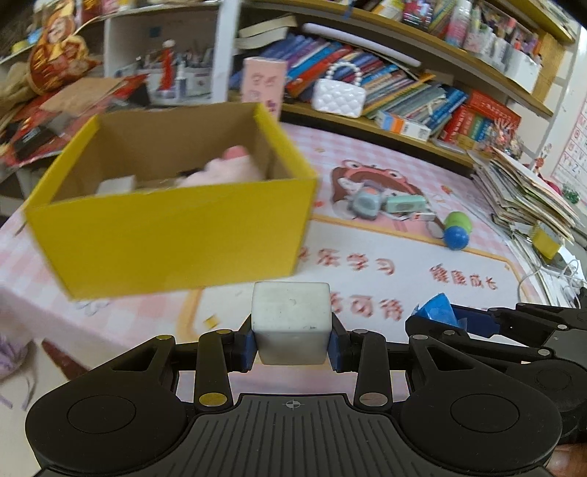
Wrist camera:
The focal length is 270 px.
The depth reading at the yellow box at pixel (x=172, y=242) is 20 cm.
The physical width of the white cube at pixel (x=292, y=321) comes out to 4 cm.
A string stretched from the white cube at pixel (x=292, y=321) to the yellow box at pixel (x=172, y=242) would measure 13 cm.
